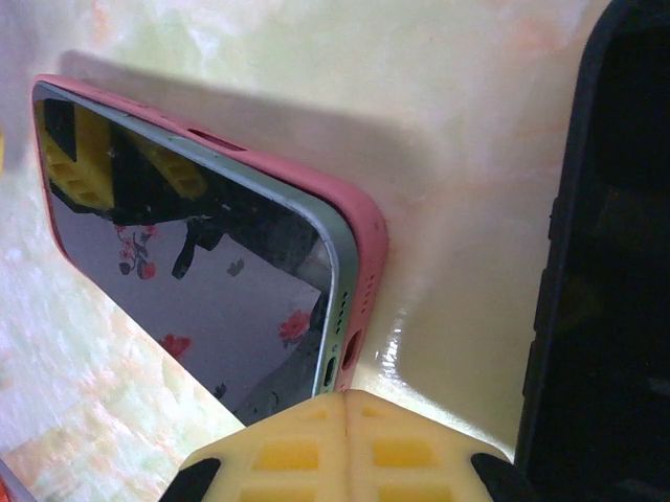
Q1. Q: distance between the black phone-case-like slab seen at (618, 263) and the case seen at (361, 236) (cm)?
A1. 4.3 centimetres

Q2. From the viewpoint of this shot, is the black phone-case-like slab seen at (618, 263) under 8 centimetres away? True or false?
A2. true

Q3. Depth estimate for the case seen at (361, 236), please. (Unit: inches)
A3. 3.2 inches

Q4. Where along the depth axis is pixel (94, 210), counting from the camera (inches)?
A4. 5.5 inches

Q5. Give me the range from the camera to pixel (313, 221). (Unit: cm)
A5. 7.7 centimetres

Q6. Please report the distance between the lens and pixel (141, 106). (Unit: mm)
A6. 122 millimetres

